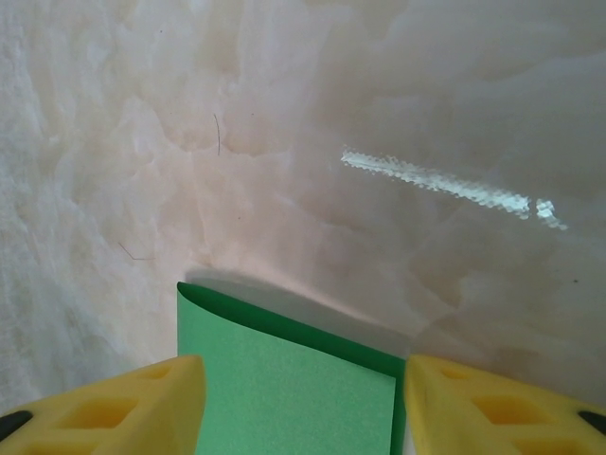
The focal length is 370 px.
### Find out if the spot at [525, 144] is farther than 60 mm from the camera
yes

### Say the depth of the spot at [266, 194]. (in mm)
115

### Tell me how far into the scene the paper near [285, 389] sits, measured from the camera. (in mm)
119

